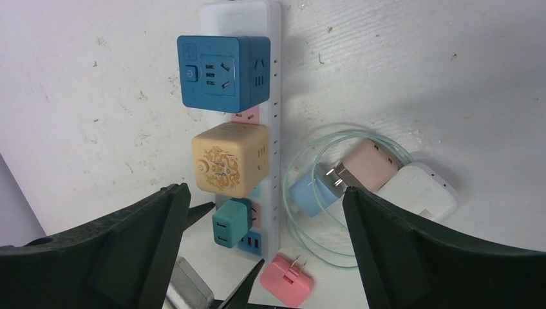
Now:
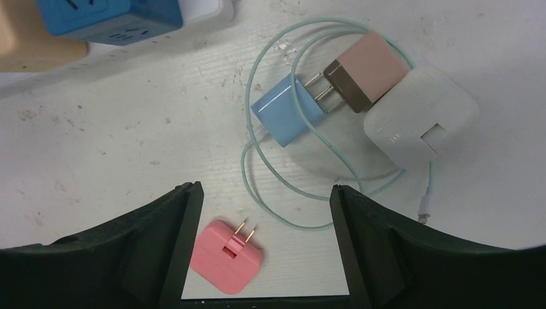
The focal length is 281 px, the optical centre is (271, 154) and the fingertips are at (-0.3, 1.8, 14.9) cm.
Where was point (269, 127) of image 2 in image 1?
[300, 205]
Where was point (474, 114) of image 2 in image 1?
[452, 206]
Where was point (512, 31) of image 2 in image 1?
[495, 130]
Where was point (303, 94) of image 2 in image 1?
[321, 186]
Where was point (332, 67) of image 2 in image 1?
[340, 169]
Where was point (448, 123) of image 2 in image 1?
[434, 210]
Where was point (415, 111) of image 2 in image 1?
[408, 197]
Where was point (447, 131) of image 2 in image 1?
[434, 215]
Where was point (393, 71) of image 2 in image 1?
[386, 170]
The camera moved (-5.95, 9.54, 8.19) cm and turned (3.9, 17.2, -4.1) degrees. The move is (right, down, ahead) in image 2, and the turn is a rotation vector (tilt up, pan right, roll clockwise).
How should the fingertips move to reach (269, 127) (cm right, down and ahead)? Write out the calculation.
In image 1: (300, 205)
Lens distortion: small
Without the rotation = (300, 205) rotated by (-3.9, -17.2, 4.1) degrees = (210, 225)
Parallax in y = 225 - 127 = 98 px
Pixels from centre = 225 - 154 = 71 px
Depth = (focal length * move down - pixels from centre * move ahead) / parallax = (281 * 9.54 - 71 * 8.19) / 98 = (2680.74 - 581.49) / 98 = 2099.25 / 98 = 21.4 cm
Right of the camera = (x - centre x) * depth / focal length = (269 - 271) * 21.4 / 281 = -0.2 cm
Down from the camera = (y - centre y) * depth / focal length = (127 - 154) * 21.4 / 281 = -2.1 cm
Offset = (right, down, depth) - fingertips = (-0.2, -2.1, 21.4) - (-0.3, 1.8, 14.9) = (0.1, -3.9, 6.5) cm
If I closed now, would that point be between the fingertips? no
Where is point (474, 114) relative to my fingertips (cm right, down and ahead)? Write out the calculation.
In image 1: (452, 206)
Lens distortion: small
Without the rotation = (452, 206) rotated by (-3.9, -17.2, 4.1) degrees = (347, 227)
Parallax in x = 347 - 474 = -127 px
Pixels from centre = 347 - 271 = 76 px
Depth = (focal length * move right - pixels from centre * move ahead) / parallax = (281 * (-5.95) - 76 * 8.19) / (-127) = (-1671.95 - 622.44) / (-127) = -2294.39 / (-127) = 18.1 cm
Right of the camera: about 13.3 cm
Down from the camera: about -2.5 cm
Offset = (right, down, depth) - fingertips = (13.3, -2.5, 18.1) - (-0.3, 1.8, 14.9) = (13.6, -4.3, 3.2) cm
If I closed now, would that point be between the fingertips? no
